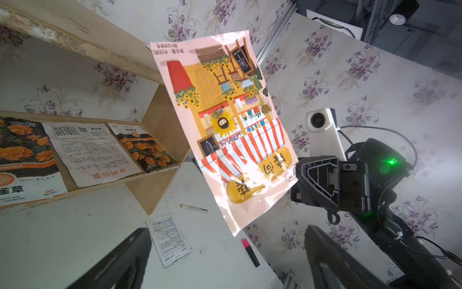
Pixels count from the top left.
Input: In the wrist camera image, what side-to-side and up-down translation aligns the tool tip with the bag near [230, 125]? No need to be exact.
Output: The move is 0 cm to the right and 2 cm up.
Input: How far forward along the tool axis does the bag sit relative to the gripper's fingertips? No need to be exact.
Output: Something like 11 cm.
